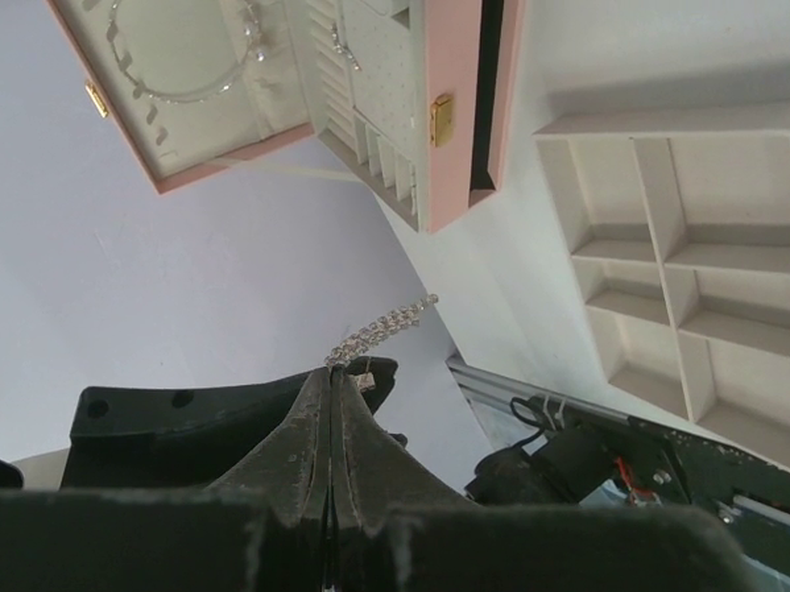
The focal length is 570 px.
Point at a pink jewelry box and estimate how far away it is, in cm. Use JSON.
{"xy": [408, 115], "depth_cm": 39.3}
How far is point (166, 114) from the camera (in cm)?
49.9
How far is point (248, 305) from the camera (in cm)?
77.5
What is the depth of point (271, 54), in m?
0.491
